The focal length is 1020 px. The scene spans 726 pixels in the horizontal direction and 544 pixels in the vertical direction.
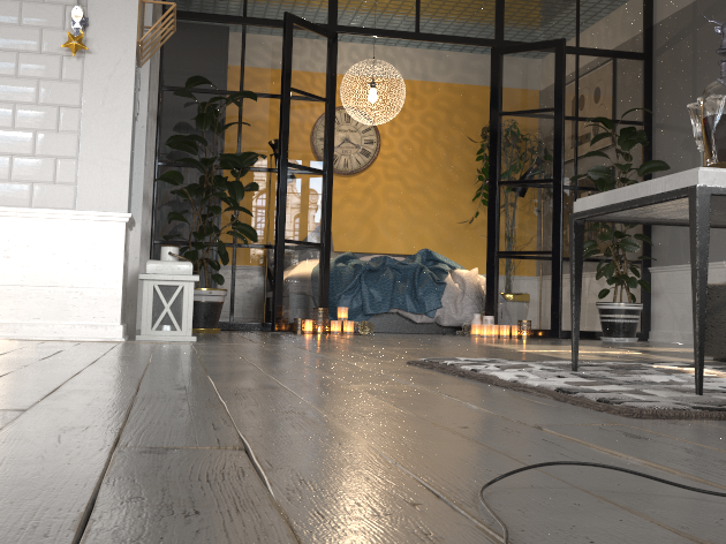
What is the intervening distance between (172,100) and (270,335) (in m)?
2.16

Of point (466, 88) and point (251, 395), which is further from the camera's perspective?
point (466, 88)

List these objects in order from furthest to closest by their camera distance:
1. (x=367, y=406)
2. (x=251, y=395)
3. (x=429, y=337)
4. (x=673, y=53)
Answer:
(x=673, y=53) > (x=429, y=337) > (x=251, y=395) > (x=367, y=406)

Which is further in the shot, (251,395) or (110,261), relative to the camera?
(110,261)

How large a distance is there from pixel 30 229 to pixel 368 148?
614 centimetres

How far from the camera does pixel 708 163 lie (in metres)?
2.36

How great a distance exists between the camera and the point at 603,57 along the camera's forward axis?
27.1 feet

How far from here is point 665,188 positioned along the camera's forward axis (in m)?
2.33

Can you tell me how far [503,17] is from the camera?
26.6 feet

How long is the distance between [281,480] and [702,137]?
189cm

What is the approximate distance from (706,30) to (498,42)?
161cm

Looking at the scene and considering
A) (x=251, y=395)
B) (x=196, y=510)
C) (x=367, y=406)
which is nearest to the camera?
(x=196, y=510)

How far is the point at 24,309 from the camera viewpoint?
471 cm

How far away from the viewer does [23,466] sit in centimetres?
110

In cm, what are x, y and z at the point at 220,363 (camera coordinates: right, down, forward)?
(-44, 28, 323)

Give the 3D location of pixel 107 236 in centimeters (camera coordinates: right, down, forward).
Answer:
(-118, -17, 478)

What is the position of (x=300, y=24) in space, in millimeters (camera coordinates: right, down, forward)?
(-462, -1820, 7451)

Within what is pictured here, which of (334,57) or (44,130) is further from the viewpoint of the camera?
(334,57)

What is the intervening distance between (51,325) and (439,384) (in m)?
2.77

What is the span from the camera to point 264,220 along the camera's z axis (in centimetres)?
771

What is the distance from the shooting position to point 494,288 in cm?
798

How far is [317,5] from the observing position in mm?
7833

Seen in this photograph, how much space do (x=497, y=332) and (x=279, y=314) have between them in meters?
1.68
